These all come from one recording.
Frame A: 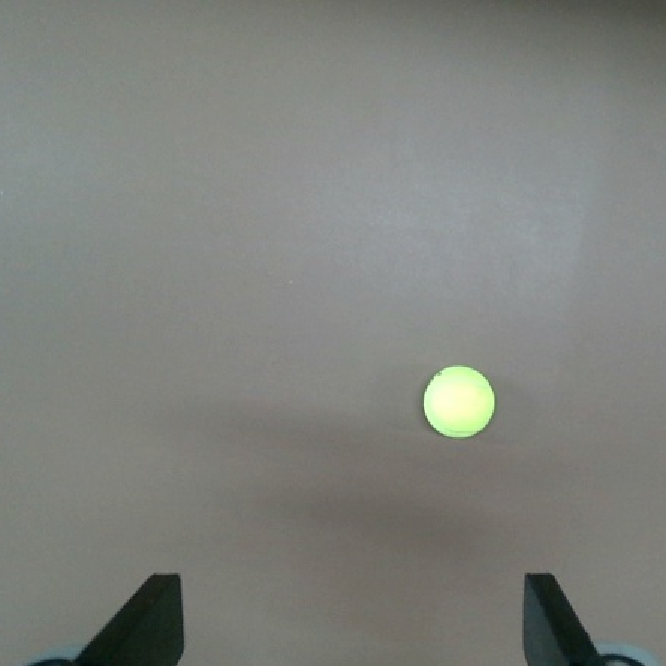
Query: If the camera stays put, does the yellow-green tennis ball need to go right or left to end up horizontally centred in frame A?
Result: Left.
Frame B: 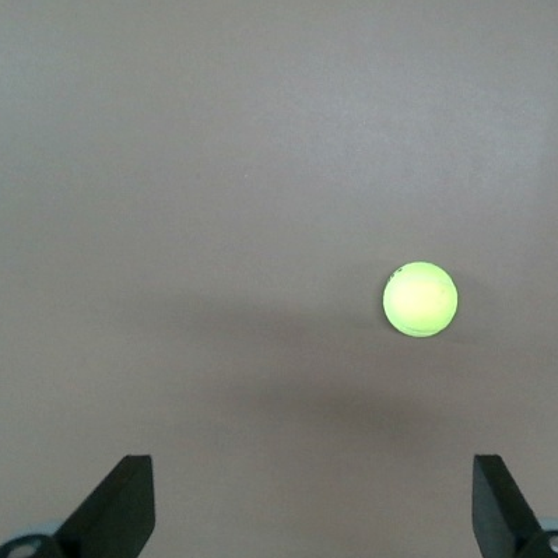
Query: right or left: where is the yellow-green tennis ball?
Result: Right.
